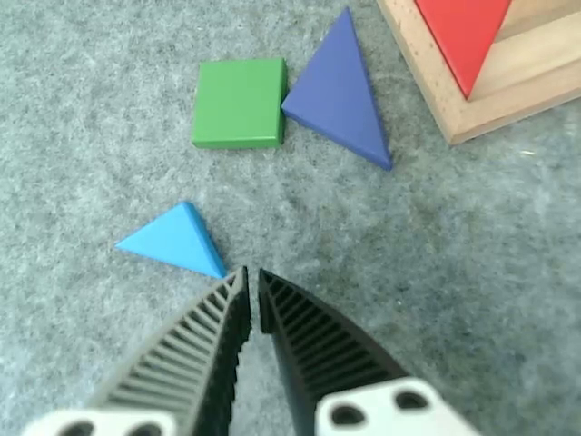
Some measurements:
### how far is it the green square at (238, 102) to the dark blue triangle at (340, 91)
~0.04 m

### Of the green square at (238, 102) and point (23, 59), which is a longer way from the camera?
point (23, 59)

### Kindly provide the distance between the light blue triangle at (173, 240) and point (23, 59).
~0.12 m

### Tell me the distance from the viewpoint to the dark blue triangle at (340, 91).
~0.15 m

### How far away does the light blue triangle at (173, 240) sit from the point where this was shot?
~0.15 m

